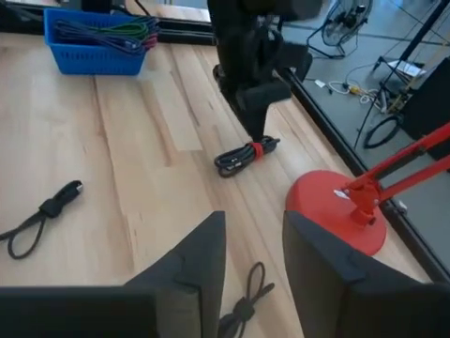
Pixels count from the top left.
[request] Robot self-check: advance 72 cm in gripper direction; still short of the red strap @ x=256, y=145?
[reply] no
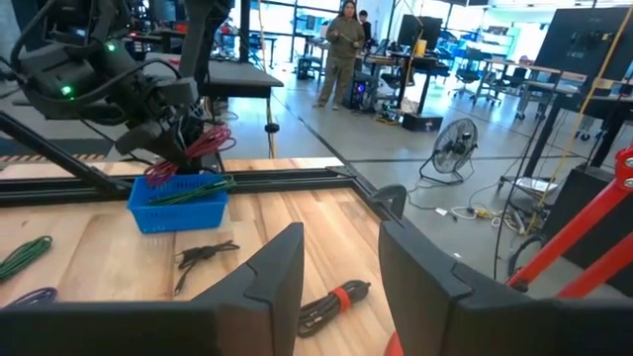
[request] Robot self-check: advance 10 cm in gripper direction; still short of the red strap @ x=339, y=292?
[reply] yes
